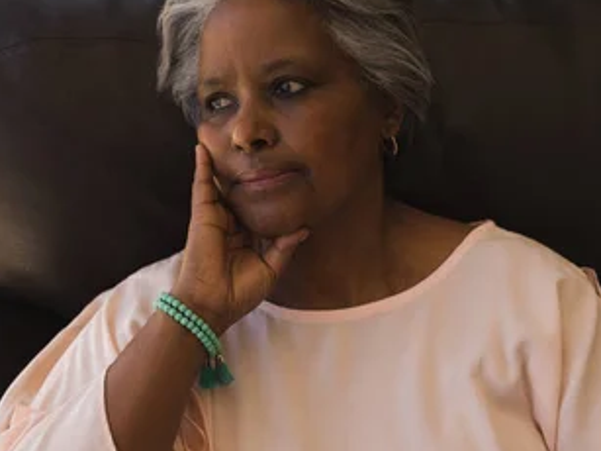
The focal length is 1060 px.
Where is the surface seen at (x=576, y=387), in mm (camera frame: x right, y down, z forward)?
(282, 165, 1072)

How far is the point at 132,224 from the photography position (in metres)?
1.23

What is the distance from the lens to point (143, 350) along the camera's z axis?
1035 millimetres

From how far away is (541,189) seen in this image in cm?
123

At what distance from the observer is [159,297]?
111 cm

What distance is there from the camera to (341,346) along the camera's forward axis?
114 centimetres

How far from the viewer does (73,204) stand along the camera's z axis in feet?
3.97

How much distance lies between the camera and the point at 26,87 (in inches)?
46.5

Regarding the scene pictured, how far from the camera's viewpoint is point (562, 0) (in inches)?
49.9

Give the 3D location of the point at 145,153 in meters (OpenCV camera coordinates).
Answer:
(-0.18, -0.08, 1.20)

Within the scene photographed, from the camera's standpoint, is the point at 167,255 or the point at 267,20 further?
the point at 167,255

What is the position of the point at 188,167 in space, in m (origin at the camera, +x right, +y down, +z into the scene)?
(-0.13, -0.07, 1.21)

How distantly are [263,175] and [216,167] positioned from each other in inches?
2.8

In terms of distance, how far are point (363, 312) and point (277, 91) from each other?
257 mm

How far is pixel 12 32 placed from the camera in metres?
1.20

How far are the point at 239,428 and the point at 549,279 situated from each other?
37 centimetres

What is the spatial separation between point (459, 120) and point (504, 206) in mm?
116

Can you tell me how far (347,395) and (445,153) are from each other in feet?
1.02

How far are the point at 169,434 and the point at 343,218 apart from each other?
30 cm
